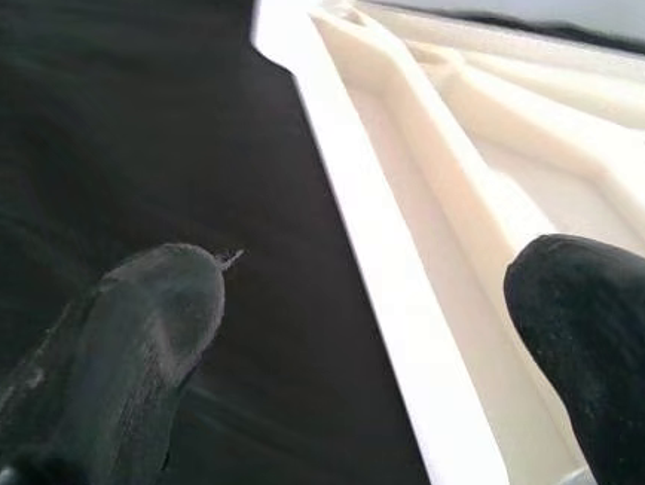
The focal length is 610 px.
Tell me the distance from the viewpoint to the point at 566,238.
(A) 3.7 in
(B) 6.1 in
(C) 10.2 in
A
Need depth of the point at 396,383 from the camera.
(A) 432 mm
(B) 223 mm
B
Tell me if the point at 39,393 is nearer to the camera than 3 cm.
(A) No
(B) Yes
A
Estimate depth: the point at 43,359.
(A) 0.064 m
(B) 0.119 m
A
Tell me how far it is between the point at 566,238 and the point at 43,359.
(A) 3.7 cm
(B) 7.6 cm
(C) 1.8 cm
B
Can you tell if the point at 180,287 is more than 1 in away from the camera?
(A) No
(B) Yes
B
